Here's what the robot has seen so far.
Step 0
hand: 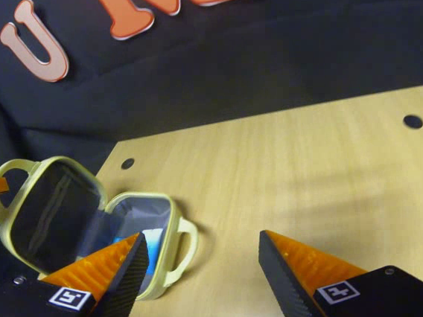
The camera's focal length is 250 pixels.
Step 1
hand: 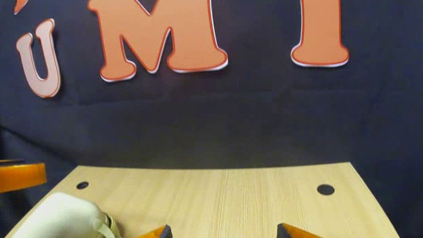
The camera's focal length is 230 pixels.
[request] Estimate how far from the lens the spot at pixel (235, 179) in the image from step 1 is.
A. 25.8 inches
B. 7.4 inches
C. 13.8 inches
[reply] A
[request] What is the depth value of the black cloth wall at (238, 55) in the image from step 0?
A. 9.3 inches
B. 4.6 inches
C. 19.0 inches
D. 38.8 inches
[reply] C
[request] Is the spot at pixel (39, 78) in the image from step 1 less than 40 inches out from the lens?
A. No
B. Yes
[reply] B
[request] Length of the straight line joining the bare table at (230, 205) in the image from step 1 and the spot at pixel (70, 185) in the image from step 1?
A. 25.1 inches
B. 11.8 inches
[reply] A
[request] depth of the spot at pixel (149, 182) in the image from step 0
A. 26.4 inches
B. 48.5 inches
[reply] A
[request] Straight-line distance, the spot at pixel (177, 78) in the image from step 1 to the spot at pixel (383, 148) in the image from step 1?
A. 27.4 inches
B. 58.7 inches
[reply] A
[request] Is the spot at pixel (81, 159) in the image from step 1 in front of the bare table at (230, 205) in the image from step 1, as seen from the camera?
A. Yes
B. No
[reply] B
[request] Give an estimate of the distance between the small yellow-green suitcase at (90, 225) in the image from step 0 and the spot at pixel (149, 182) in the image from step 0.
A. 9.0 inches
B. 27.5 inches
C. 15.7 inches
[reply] A
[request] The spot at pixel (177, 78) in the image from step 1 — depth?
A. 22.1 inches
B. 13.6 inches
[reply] A
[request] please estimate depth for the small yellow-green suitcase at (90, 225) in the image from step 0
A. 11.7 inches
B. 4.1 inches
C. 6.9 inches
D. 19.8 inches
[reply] D
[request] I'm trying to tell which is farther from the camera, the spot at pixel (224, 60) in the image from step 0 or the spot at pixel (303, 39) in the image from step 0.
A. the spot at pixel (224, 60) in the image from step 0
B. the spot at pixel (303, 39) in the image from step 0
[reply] A
